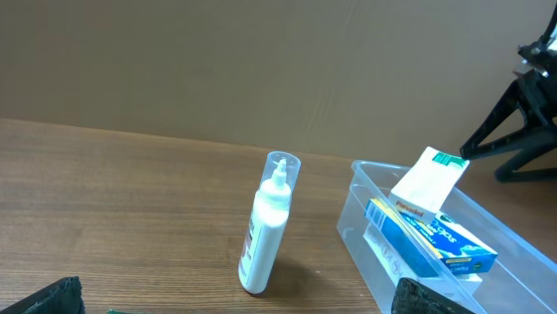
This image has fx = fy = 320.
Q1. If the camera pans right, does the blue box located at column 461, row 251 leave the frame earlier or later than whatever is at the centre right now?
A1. later

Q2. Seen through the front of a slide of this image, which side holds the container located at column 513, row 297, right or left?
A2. right

